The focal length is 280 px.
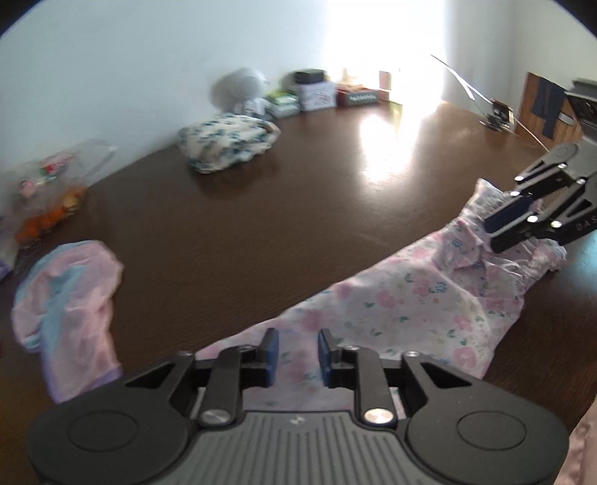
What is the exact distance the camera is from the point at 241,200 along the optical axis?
13.83 inches

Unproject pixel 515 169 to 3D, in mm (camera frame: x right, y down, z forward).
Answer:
(387, -175, 365)

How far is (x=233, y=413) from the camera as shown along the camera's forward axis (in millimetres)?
60

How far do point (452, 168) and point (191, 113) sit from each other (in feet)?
1.833

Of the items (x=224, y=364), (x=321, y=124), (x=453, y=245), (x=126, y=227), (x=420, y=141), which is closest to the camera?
(x=224, y=364)

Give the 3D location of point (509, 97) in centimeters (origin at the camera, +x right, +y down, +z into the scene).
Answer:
(106.0, -85.5, 89.9)

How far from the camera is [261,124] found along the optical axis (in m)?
0.409

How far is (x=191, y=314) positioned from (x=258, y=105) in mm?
515

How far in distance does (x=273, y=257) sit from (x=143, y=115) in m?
0.510

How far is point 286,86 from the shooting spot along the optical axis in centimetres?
59.3

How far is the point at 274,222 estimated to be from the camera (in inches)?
12.31

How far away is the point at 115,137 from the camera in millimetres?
479

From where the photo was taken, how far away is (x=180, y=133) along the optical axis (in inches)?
21.86

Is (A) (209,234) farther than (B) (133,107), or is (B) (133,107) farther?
(B) (133,107)

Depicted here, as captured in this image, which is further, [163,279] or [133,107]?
[133,107]

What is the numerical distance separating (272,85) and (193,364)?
27.07 inches

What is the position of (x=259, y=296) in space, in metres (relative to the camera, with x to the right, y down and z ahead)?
(-0.035, 0.026, 0.245)

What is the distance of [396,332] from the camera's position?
19.7cm

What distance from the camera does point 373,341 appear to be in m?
0.195

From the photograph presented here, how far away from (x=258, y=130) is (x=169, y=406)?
1.424 feet

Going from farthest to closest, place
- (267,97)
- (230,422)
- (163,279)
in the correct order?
(267,97)
(163,279)
(230,422)

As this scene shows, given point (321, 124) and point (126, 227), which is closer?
point (126, 227)

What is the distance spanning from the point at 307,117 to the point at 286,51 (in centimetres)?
20.4
